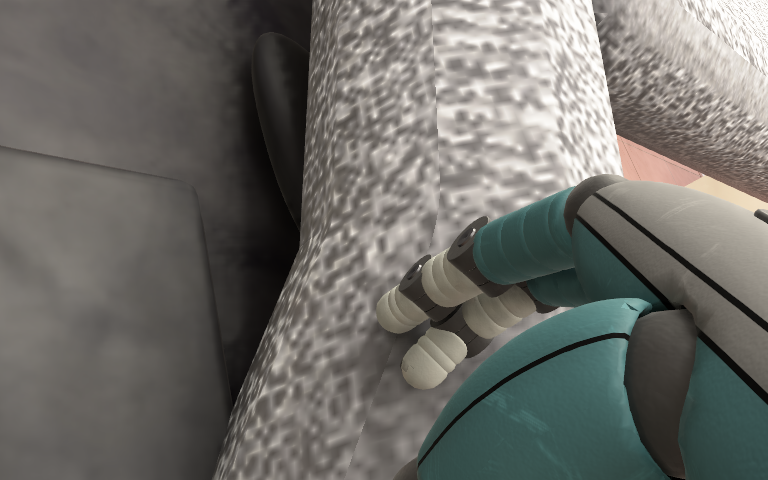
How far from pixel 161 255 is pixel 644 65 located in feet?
0.77

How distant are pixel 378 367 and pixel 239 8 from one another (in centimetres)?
25.8

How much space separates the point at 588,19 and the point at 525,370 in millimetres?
213

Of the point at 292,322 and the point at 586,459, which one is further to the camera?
the point at 292,322

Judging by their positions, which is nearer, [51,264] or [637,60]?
[51,264]

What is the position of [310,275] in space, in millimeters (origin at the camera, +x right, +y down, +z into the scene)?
(-22, 11, 212)

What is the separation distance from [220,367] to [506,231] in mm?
137

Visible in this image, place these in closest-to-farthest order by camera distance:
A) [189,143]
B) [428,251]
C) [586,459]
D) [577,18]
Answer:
[586,459] < [428,251] < [577,18] < [189,143]

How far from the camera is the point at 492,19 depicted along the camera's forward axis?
23.0 cm

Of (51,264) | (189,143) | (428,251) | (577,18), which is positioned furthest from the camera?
(189,143)

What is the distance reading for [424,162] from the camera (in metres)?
0.21

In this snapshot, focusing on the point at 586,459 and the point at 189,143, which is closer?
the point at 586,459

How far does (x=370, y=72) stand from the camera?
233mm

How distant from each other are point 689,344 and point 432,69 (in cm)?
16.0

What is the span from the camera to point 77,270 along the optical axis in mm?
219

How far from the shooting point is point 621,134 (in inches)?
16.31

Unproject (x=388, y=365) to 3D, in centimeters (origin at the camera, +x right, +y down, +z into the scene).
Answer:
(0.1, 3.3, 18.5)

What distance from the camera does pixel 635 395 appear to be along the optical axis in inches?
2.91

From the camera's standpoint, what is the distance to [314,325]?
203 millimetres

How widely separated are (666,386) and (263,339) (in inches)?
7.11

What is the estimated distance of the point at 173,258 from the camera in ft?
0.81

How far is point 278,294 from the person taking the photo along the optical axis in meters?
0.29

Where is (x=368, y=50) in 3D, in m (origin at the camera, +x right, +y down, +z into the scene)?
(-0.005, -0.065, 0.238)
